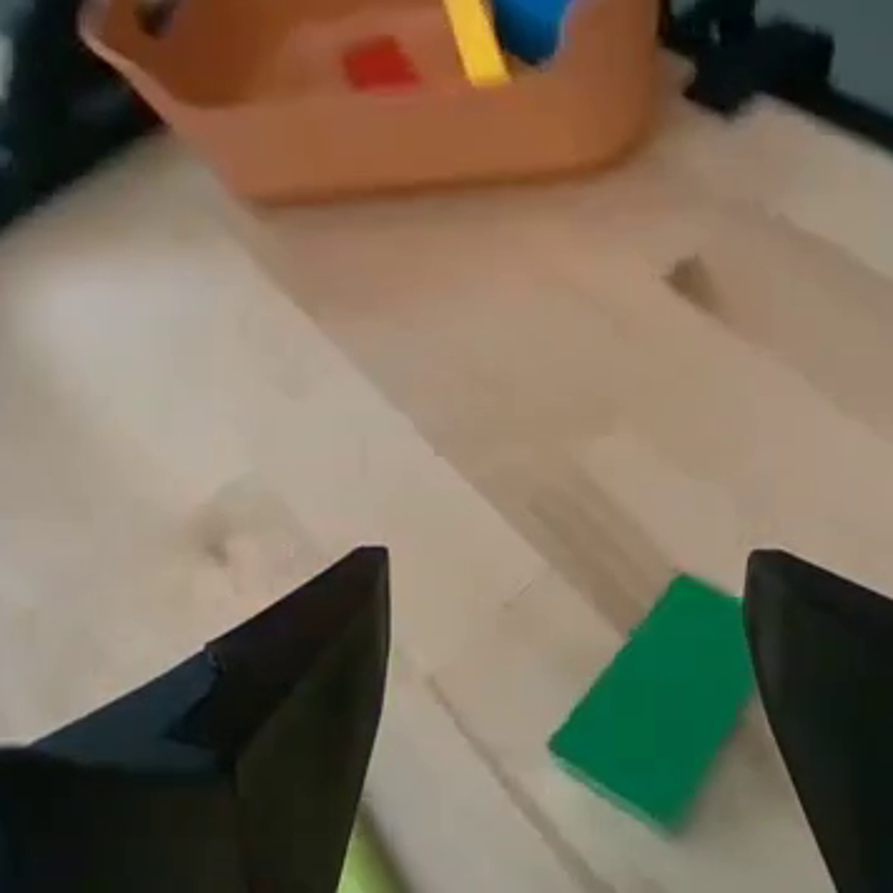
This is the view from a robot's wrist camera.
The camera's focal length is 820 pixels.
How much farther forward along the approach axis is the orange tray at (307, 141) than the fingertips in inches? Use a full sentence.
Along the gripper's pointing direction, the orange tray at (307, 141) lies ahead of the fingertips by 8.7 inches.
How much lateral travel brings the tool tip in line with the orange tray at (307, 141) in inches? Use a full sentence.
The TCP must translate sideways to align with the orange tray at (307, 141), by 3.2 inches to the left.
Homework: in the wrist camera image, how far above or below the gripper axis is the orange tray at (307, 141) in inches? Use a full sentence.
According to the wrist camera, the orange tray at (307, 141) sits relative to the claw's center line at 2.4 inches up.
